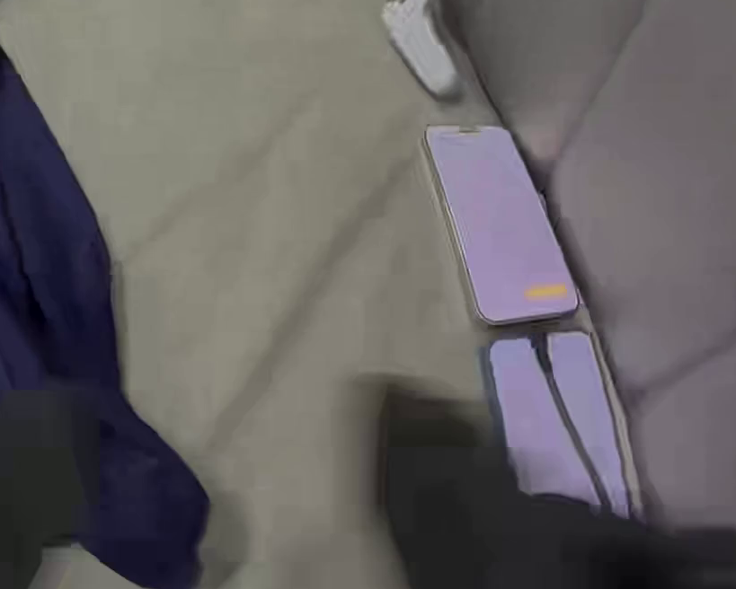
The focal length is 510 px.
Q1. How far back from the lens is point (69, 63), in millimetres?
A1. The depth is 313 millimetres.

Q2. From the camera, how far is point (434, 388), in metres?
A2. It's 0.285 metres away.

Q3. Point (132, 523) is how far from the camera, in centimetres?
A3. Somewhere near 20.2 centimetres.

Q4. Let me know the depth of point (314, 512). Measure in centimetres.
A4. The depth is 24.2 centimetres.

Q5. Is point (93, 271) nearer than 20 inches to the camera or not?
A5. yes

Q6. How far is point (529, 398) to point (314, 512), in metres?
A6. Somewhere around 0.131 metres.

